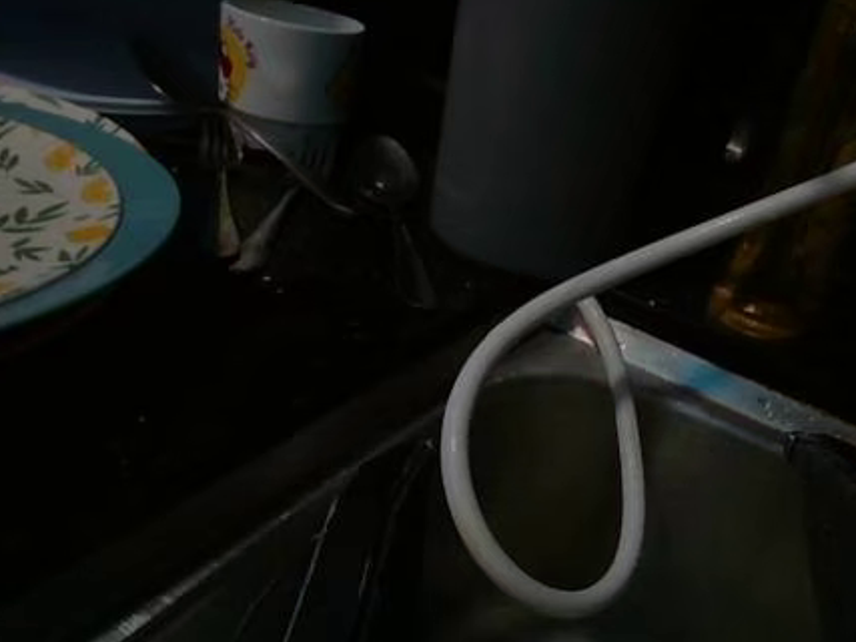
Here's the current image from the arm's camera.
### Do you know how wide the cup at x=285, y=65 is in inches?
Roughly 3.0 inches.

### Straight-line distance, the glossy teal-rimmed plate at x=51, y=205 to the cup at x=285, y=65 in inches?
Best guess: 8.8 inches.

